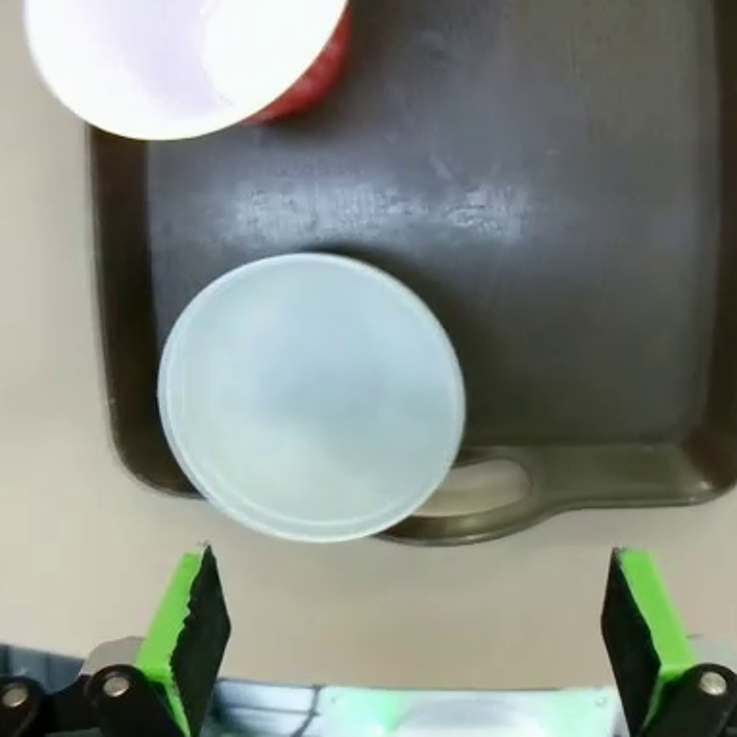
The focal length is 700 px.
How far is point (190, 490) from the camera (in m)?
0.301
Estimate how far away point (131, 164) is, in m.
0.278
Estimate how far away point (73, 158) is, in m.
0.287
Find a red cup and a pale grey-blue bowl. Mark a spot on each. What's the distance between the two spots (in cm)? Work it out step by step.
Red cup: at (192, 6), depth ≈ 17.5 cm
Pale grey-blue bowl: at (309, 396), depth ≈ 28.2 cm
Difference in the image plane ≈ 11.7 cm
Depth difference = 28.2 − 17.5 = 10.7 cm
Straight-line distance = √(difference in the image plane² + depth difference²) = √(11.7² + 10.7²) = 15.9 cm
